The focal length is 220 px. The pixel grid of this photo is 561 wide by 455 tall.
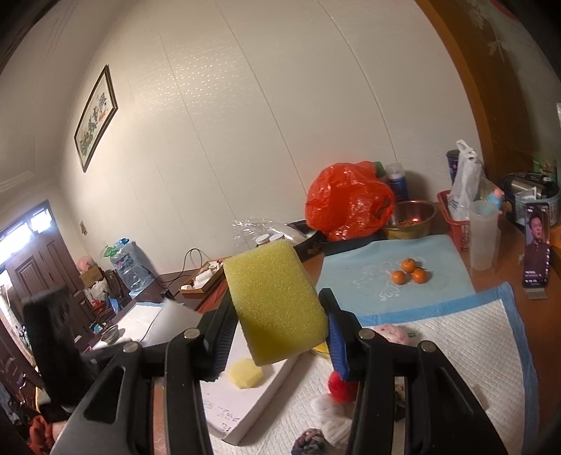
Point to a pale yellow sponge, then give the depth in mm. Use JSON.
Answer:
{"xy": [245, 375], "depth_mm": 342}

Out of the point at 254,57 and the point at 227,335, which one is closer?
the point at 227,335

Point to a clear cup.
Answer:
(484,235)

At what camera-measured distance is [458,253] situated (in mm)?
402

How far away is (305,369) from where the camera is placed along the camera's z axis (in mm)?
340

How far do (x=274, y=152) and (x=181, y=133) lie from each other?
0.52m

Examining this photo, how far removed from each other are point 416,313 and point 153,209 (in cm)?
149.3

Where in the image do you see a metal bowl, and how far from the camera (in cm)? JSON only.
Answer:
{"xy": [409, 219], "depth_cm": 60.7}

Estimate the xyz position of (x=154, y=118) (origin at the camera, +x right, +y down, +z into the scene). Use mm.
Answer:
(-707, -670, 946)

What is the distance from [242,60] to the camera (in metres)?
0.67

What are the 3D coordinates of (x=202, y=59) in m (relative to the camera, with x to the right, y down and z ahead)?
(-0.357, -0.829, 0.707)

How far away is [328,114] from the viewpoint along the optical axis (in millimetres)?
687

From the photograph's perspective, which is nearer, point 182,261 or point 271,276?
point 271,276

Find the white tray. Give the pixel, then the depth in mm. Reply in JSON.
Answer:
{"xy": [245, 403], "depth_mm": 304}

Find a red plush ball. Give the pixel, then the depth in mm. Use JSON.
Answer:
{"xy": [338, 385], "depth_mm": 235}

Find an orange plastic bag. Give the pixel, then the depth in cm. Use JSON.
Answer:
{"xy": [347, 200], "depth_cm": 59.7}

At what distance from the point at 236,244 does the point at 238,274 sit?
1043 mm

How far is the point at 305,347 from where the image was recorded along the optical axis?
0.316 feet

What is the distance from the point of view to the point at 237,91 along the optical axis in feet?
2.46

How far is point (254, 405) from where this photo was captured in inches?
10.28

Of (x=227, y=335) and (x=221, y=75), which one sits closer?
(x=227, y=335)

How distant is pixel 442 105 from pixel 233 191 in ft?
3.19

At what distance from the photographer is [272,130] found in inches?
31.08
